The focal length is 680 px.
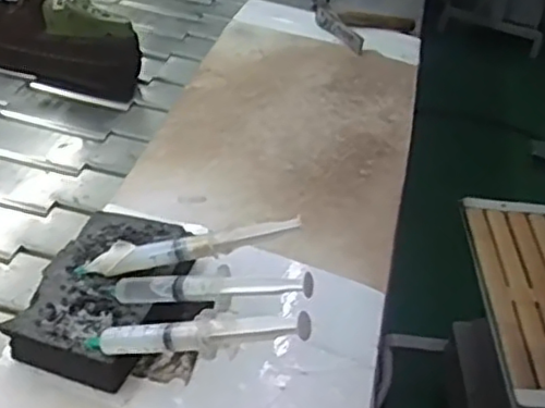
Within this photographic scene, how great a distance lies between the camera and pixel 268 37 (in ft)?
2.84

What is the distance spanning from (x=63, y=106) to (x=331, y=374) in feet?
1.62

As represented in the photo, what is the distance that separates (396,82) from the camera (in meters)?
0.82

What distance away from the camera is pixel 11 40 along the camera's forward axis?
826mm

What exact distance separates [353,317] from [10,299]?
0.931 feet

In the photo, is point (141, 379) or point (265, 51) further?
point (265, 51)

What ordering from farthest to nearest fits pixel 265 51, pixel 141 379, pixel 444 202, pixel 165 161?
1. pixel 444 202
2. pixel 265 51
3. pixel 165 161
4. pixel 141 379

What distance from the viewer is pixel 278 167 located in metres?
0.66

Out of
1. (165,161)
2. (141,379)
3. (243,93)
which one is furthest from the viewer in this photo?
(243,93)

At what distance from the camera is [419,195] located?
1.99 m

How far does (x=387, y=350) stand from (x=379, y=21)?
2.194 ft

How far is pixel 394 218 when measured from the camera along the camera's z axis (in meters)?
0.65

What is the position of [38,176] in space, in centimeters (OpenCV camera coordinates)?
(-23.5, -2.9, 70.2)

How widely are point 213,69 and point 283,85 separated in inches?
3.37

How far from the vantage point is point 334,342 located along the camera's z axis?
523mm

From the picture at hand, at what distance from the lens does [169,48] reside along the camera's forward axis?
0.94 meters

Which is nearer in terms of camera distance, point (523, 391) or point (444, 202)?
point (523, 391)

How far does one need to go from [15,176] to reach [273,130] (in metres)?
0.26

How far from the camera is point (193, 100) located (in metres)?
0.73

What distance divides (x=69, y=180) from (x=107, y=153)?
57mm

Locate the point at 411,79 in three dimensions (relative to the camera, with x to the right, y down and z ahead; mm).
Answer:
(170, -152, 820)

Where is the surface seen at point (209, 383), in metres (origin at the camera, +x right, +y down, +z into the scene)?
(-0.042, 0.122, 0.482)
